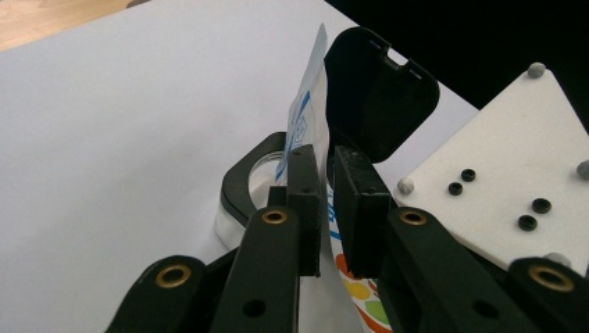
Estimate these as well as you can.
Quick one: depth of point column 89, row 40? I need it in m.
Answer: Point column 89, row 40 sits about 0.314 m away.
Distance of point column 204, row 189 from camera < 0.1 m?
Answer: No.
